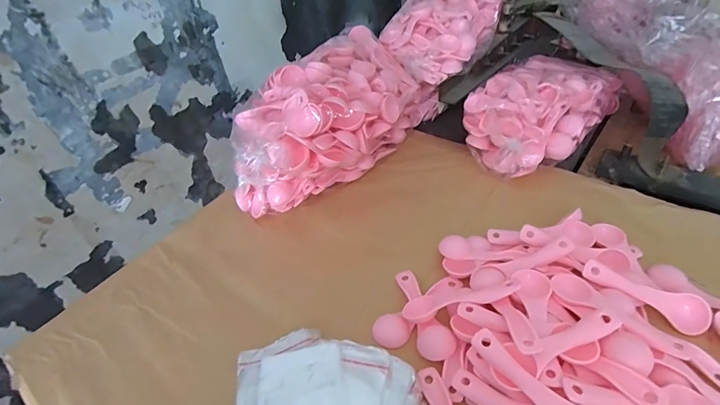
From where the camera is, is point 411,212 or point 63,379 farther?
point 411,212

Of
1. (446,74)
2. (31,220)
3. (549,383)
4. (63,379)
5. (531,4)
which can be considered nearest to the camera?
(549,383)

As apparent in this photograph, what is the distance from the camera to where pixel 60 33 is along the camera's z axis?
79.0 cm

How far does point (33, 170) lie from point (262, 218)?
2.016ft

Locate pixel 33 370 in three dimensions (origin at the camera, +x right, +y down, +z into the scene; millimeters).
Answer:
(-337, 173, 397)

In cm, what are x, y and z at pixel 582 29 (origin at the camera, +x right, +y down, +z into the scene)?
(38.5, -30.0, 66.7)

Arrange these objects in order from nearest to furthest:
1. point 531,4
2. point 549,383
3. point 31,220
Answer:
1. point 549,383
2. point 531,4
3. point 31,220

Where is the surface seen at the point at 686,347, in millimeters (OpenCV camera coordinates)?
(271, 120, 320)

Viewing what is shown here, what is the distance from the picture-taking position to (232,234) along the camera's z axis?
1.658 ft

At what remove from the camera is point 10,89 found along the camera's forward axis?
2.477 ft

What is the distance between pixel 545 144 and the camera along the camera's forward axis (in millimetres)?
531

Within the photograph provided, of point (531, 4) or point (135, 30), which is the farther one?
point (135, 30)

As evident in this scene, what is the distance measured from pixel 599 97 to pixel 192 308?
0.681m

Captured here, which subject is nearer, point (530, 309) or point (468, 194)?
point (530, 309)

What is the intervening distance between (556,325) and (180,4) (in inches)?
40.71

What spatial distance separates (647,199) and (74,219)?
3.626 ft

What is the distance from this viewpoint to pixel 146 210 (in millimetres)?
1014

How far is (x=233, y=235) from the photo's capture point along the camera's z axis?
1.658 ft

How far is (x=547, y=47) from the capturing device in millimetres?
1003

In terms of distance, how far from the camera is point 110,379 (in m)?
0.388

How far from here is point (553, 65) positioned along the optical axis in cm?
66.2

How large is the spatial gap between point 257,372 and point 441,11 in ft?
2.055

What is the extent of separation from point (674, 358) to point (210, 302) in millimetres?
448
